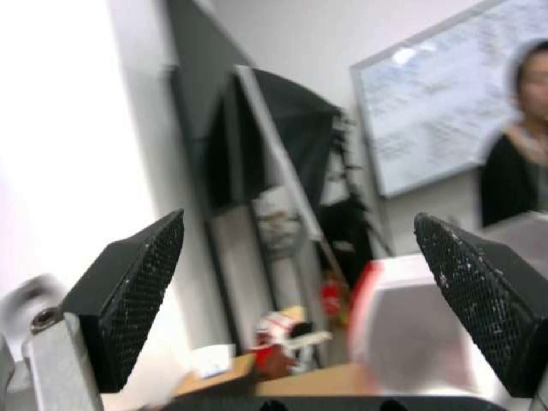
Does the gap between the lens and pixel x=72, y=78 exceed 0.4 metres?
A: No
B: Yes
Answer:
B
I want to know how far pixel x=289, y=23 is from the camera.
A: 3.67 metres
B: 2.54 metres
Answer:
B
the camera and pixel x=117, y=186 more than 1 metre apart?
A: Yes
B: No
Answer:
B
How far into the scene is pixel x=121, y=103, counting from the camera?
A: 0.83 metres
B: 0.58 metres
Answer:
A
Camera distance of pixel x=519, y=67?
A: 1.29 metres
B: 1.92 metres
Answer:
A
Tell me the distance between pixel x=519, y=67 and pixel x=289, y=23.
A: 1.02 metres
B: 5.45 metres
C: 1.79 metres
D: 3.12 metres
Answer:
C
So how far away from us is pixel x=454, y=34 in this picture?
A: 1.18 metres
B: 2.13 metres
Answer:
B
